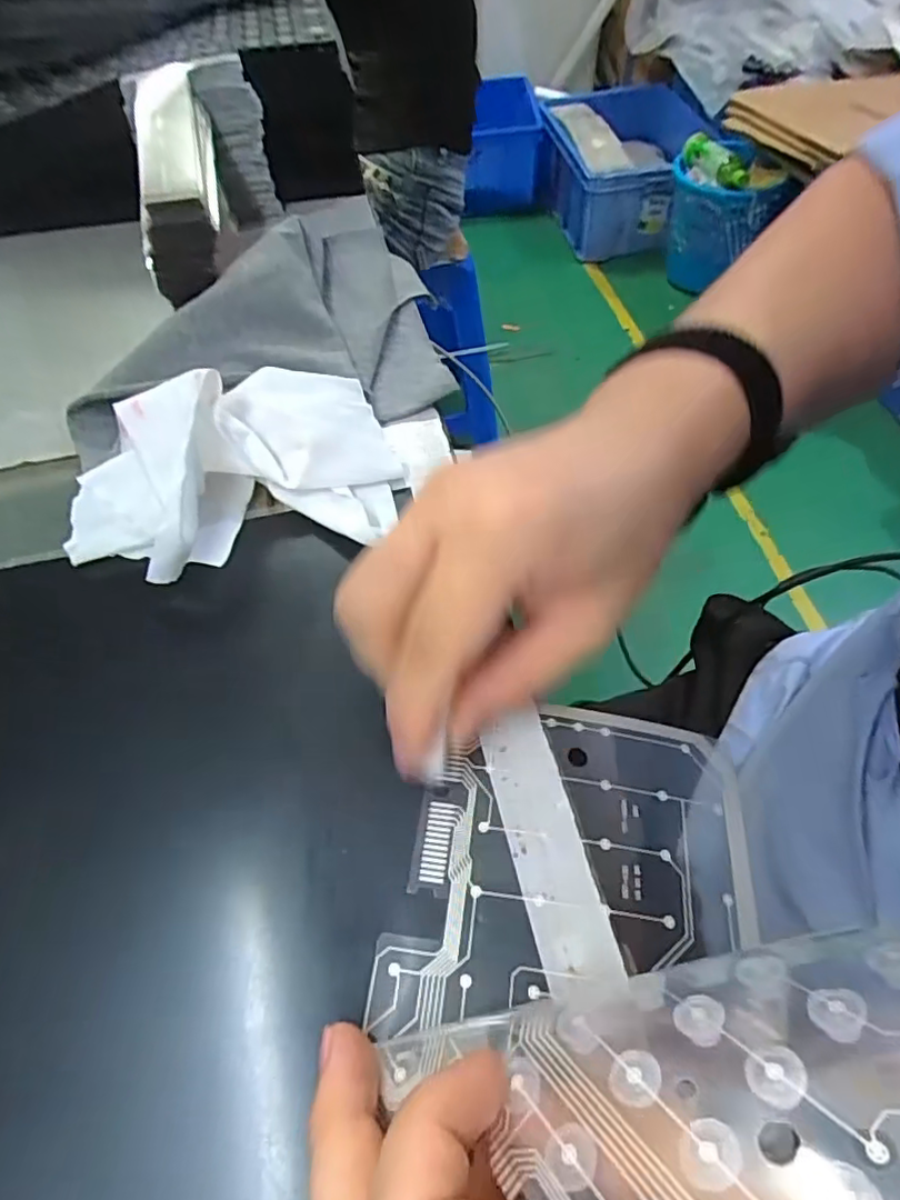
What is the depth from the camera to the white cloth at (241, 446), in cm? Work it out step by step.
Opposite edges: (64, 544), (401, 477)
Actual size across the view ≈ 14.2 cm
Size in the image = √((401 - 64)² + (544 - 477)²) = 344 px
Focal length ≈ 650 px
Depth = focal length × actual size / size in the image = 650 × 14.2 / 344 = 26.8 cm
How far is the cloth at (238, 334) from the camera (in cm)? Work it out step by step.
Opposite edges: (65, 420), (443, 361)
Actual size across the view ≈ 20.2 cm
Size in the image = √((443 - 65)² + (420 - 361)²) = 383 px
Depth = focal length × actual size / size in the image = 650 × 20.2 / 383 = 34.3 cm
